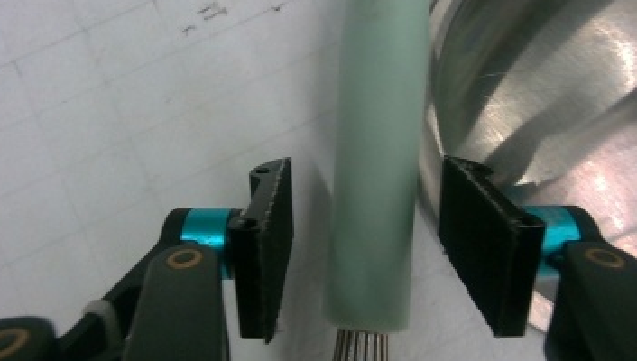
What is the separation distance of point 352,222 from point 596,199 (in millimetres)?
74

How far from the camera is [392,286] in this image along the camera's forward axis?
81 millimetres

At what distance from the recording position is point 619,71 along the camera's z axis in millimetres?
109

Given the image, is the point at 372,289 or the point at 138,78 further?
the point at 138,78

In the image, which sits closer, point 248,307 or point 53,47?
point 248,307

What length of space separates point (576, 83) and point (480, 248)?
7.1 centimetres

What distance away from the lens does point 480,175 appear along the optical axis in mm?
77

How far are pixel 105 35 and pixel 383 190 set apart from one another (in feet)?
0.336

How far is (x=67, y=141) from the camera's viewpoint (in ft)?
0.391

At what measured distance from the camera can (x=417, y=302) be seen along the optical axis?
11.1 cm

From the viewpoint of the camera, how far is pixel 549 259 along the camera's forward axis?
69mm

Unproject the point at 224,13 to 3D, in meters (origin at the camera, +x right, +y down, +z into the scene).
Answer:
(-0.029, -0.053, 0.123)

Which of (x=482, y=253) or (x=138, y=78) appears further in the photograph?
(x=138, y=78)

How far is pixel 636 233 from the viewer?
104 millimetres

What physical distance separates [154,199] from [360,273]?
0.225 ft

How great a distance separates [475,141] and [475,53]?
0.028 meters

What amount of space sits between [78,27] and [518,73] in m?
0.136

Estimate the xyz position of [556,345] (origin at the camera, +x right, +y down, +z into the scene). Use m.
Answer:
(0.040, 0.028, 0.066)

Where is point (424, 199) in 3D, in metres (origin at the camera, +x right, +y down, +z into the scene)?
(0.032, 0.006, 0.115)

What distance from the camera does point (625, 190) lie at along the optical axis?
104 millimetres

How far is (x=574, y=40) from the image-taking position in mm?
113
